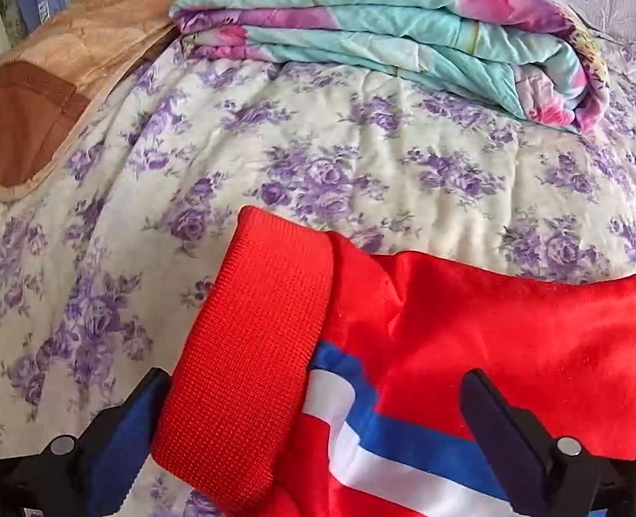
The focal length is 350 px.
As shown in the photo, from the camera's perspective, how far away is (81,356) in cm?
14.1

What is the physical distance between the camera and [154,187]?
209mm

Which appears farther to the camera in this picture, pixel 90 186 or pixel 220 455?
pixel 90 186

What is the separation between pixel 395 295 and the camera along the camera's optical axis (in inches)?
5.52

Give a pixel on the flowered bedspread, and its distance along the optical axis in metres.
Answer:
(376, 170), 0.216 metres

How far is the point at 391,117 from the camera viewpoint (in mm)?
247

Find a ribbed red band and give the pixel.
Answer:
(251, 357)

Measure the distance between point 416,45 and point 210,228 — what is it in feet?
0.777

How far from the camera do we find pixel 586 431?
11.5 centimetres

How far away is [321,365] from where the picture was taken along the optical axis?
4.48 inches

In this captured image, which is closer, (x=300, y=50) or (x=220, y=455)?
(x=220, y=455)

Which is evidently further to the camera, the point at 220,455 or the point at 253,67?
the point at 253,67

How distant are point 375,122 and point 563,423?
0.742 feet

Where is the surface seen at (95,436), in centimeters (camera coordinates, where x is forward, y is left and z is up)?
(6.5, 5.5, -4.3)

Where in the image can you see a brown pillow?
(7, 141)

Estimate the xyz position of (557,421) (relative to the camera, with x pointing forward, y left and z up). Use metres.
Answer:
(0.121, -0.112, -0.074)

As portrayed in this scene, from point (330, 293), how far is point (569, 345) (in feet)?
0.414

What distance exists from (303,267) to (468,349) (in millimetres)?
80

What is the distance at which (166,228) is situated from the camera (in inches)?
7.49

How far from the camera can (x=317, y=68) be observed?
0.957 ft
